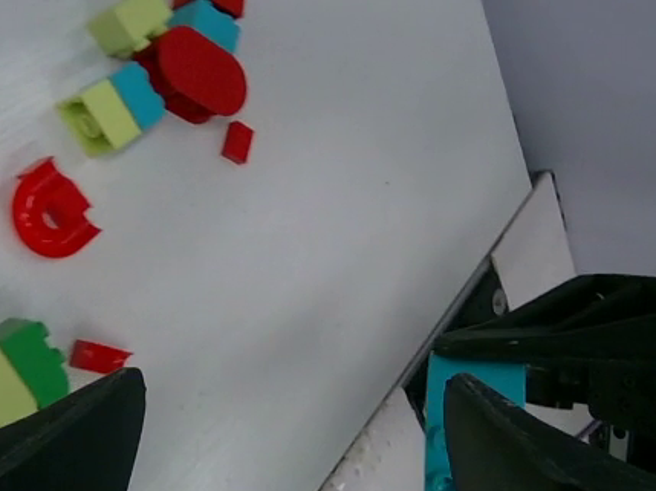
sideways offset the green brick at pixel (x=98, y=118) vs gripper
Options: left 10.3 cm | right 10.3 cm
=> left 10.3 cm
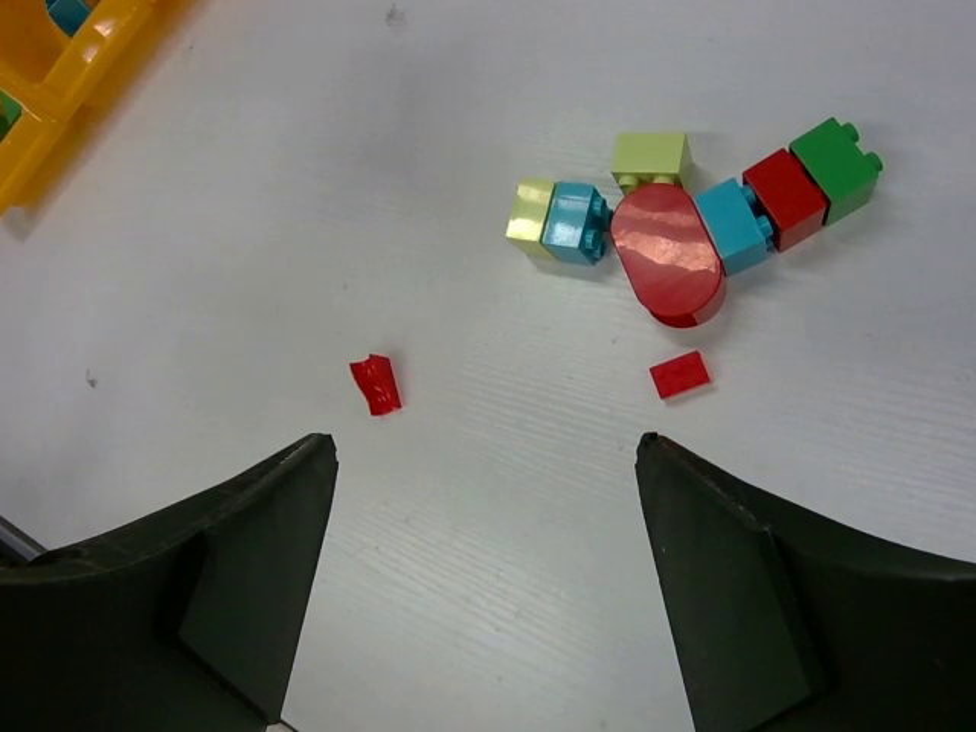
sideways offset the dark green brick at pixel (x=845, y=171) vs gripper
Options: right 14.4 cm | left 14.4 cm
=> right 14.4 cm
